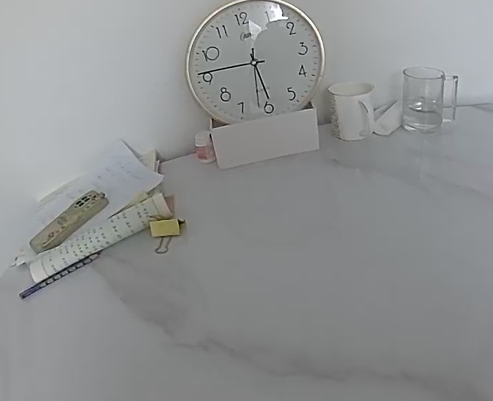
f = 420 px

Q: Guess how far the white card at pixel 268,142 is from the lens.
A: about 0.773 m
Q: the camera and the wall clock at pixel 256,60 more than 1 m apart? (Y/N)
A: N
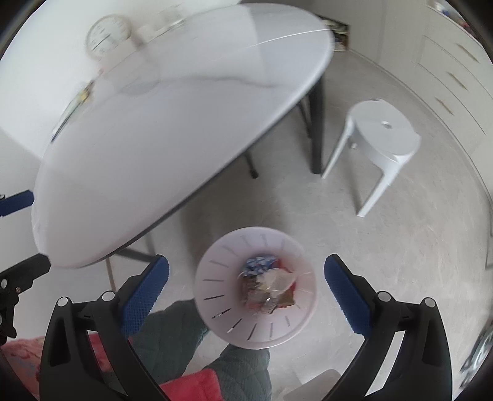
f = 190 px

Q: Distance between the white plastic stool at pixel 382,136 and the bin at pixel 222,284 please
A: about 0.658 m
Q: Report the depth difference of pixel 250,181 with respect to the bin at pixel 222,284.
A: about 0.551 m
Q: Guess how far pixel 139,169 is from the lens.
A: about 0.209 m
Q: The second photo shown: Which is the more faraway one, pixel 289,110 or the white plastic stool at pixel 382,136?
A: the white plastic stool at pixel 382,136
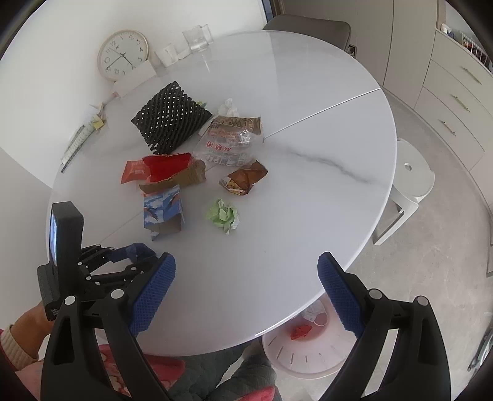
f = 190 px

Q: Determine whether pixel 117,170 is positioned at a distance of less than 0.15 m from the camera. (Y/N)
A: N
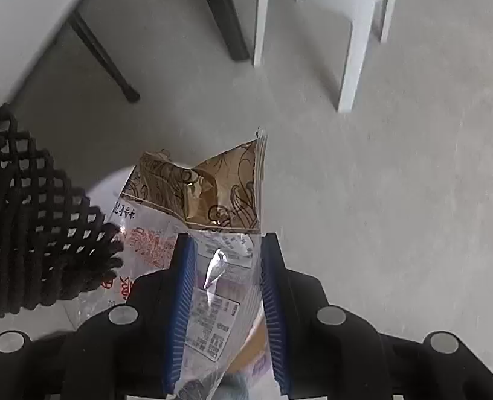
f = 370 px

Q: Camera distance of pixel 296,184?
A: about 0.918 m
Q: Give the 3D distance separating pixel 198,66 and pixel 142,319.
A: about 1.009 m
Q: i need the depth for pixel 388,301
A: about 0.849 m
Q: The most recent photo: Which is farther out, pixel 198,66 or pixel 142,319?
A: pixel 198,66
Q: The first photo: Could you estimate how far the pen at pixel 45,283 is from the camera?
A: about 0.642 m
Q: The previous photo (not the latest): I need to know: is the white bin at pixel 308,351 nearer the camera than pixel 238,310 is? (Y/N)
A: N
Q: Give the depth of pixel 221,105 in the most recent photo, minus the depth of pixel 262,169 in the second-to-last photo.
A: 0.716 m
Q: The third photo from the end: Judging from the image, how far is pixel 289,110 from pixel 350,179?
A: about 0.848 m
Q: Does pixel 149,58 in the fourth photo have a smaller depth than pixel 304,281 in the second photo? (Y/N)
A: N
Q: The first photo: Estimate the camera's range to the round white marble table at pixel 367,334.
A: about 0.432 m
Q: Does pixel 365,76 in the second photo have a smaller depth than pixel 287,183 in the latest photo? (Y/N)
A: N
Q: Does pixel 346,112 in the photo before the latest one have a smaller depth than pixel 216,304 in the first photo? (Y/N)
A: Y
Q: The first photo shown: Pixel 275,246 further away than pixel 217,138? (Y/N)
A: N
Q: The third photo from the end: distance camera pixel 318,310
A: about 0.702 m
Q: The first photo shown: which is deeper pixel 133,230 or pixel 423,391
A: pixel 133,230
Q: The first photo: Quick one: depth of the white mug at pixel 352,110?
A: about 0.764 m
